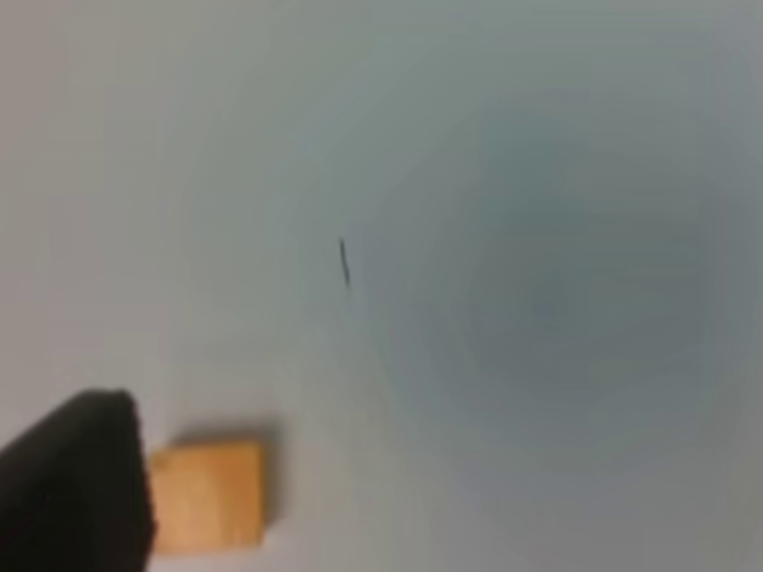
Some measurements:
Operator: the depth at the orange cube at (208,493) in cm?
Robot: 38.2
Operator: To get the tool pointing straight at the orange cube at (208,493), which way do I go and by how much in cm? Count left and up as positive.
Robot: 9.8, -18.4
